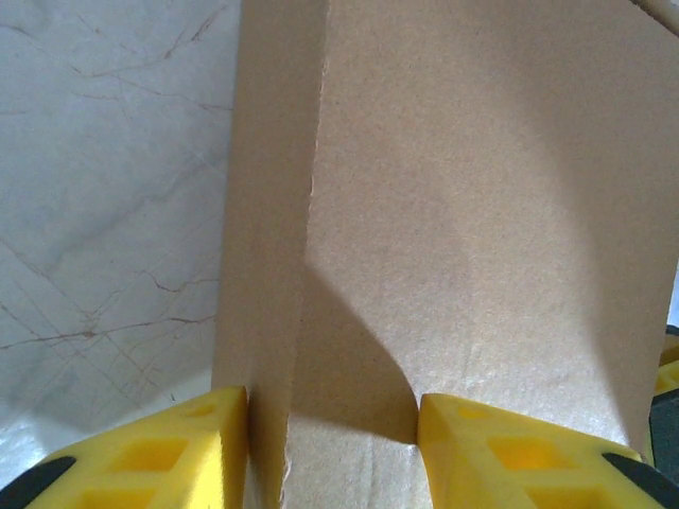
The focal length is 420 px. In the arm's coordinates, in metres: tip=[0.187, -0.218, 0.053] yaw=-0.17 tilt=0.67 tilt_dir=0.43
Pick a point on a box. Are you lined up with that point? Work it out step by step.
Box: at (453, 211)
Where the gripper would land, going straight down: (337, 413)
Gap right in the picture ≈ 0.023 m
Gap up in the picture ≈ 0.044 m
Picture right, in the arm's axes = (cos(yaw), sin(yaw)) = (cos(-0.17), sin(-0.17)) = (0.986, -0.169)
Picture up, in the arm's axes = (-sin(yaw), cos(yaw)) = (0.169, 0.986)
Move = gap right × picture right + gap up × picture up = 0.023 × (0.986, -0.169) + 0.044 × (0.169, 0.986) = (0.030, 0.039) m
Target = tip + move = (0.187, -0.218) + (0.030, 0.039) = (0.217, -0.179) m
Length of the move = √(0.030² + 0.039²) = 0.049 m
Lined up (within 0.02 m)? 0.049 ≥ 0.02, so no
